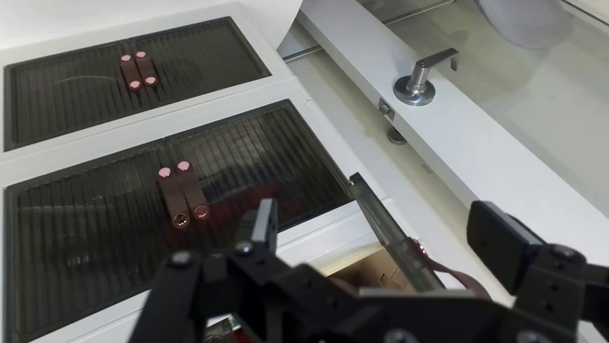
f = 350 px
Am I right that the spot at pixel [332, 250] is closer to the camera than the spot at pixel [147, 25], or not? True or false?
Answer:
true
Compute the norm of the vector from the spot at pixel [332, 250] to the spot at pixel [105, 110]. Answer in inches.
Answer:
15.3 inches
Along the viewing direction, how far away is the spot at pixel [552, 312] in inches?
Answer:
3.3 inches
I need the actual distance from the spot at pixel [523, 80] to the spot at pixel [595, 252], not the on-screen one. Answer in inches.
Answer:
22.3 inches
Is it the spot at pixel [105, 110] or the spot at pixel [306, 268] that's farther from the camera?
Answer:
the spot at pixel [105, 110]
Is the spot at pixel [523, 80] nearer to the camera than the spot at pixel [595, 252], or the other way round?
Answer:
the spot at pixel [595, 252]
